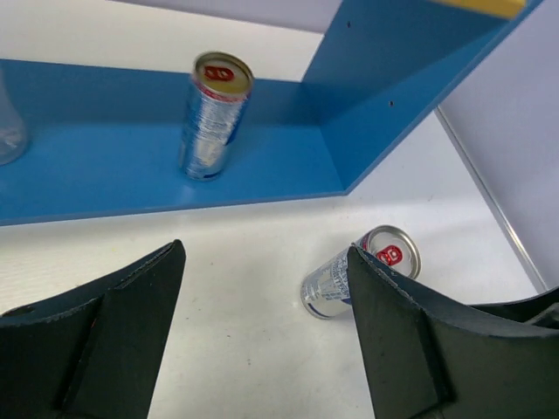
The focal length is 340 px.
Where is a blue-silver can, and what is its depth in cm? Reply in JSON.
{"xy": [222, 80], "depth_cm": 28.5}
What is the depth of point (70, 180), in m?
0.336
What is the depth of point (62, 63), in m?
0.402
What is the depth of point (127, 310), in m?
0.096
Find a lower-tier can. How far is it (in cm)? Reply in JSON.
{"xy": [325, 290], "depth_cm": 32.9}
